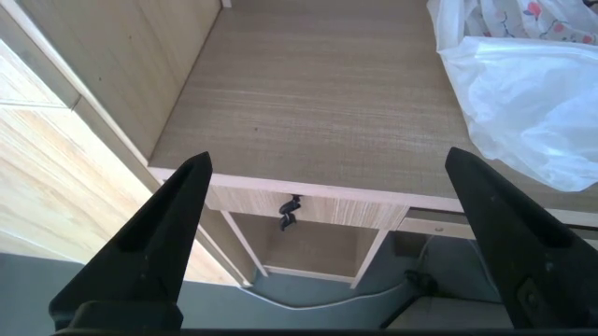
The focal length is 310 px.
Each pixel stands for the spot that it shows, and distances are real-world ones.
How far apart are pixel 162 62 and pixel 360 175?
26.6cm

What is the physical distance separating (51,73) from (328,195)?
269 millimetres

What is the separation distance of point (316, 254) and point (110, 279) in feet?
2.740

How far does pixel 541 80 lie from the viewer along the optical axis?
10.86 inches

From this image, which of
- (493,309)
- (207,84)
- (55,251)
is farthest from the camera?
(493,309)

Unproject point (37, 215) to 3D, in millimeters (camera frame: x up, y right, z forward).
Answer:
(-64, -428, 504)

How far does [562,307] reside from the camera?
71mm

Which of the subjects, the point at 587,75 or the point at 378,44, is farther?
the point at 378,44

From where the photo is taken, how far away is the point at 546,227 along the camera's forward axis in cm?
8.4

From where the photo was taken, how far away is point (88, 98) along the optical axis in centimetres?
26.4

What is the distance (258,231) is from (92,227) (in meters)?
0.354

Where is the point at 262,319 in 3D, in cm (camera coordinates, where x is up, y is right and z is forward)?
(-42.1, -10.2, 89.8)

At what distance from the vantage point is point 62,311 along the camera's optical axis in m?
0.065

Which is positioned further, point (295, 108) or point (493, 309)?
point (493, 309)

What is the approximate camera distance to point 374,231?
1.860ft

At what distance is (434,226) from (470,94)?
19.3 cm

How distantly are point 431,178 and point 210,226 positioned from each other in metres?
0.390

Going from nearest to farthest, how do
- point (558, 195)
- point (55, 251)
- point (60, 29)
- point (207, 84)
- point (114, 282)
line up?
1. point (114, 282)
2. point (60, 29)
3. point (558, 195)
4. point (207, 84)
5. point (55, 251)

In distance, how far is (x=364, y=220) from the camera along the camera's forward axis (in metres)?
0.437

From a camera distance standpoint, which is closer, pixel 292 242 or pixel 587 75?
pixel 587 75

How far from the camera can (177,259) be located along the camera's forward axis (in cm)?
9.6

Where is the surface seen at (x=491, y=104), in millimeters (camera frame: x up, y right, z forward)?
(73, 196, 304)

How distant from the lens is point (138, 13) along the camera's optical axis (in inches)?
12.23
